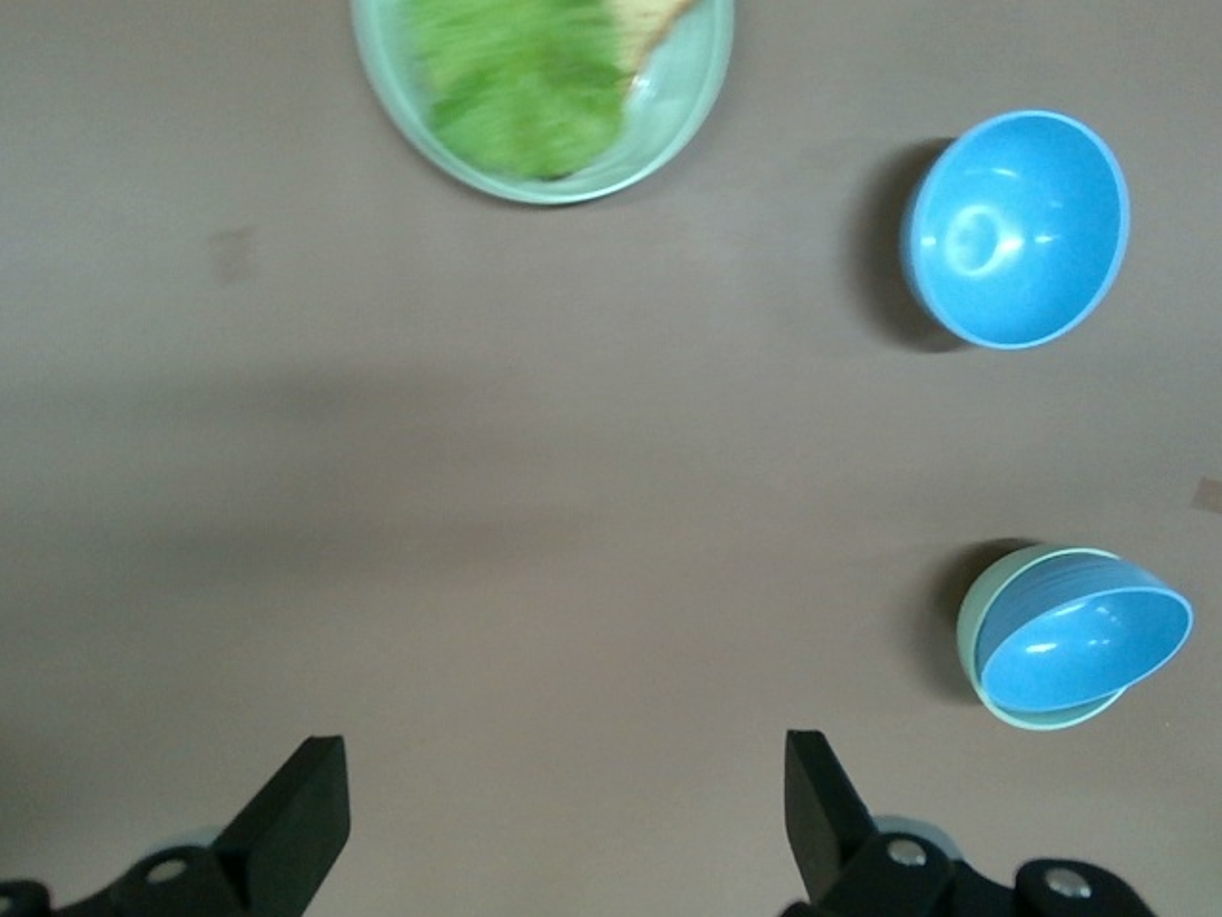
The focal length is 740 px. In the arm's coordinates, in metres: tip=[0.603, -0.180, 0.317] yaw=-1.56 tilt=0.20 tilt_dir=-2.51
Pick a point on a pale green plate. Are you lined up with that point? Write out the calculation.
Pale green plate: at (697, 98)
Going straight down, the gripper lands at: (541, 441)
Offset right in the picture ≈ 0.098 m
Offset up in the picture ≈ 0.202 m
Picture right, in the arm's axes = (cos(yaw), sin(yaw)) = (cos(-1.56), sin(-1.56)) = (0.011, -1.000)
Picture up, in the arm's axes = (-sin(yaw), cos(yaw)) = (1.000, 0.011)
Move = offset right × picture right + offset up × picture up = 0.098 × (0.011, -1.000) + 0.202 × (1.000, 0.011) = (0.203, -0.096) m
Goal = tip + move = (0.603, -0.180) + (0.203, -0.096) = (0.806, -0.276) m
Length of the move = √(0.203² + (-0.096)²) = 0.225 m
Lined up (within 0.02 m)? 0.225 ≥ 0.02, so no
